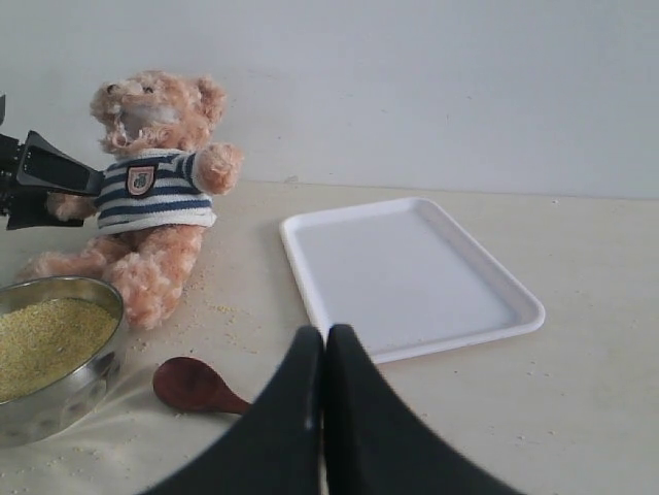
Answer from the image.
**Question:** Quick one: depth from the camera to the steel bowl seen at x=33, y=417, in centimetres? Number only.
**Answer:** 31.1

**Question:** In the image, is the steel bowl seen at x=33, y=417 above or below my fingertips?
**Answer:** below

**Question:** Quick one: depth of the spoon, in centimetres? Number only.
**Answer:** 37.5

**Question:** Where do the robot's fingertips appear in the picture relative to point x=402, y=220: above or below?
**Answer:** below

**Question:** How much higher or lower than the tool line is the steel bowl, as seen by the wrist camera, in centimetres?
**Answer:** 14.5 down

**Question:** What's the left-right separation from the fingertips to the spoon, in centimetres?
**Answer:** 9.9 left

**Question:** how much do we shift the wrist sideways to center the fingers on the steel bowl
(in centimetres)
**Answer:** 17.6 left

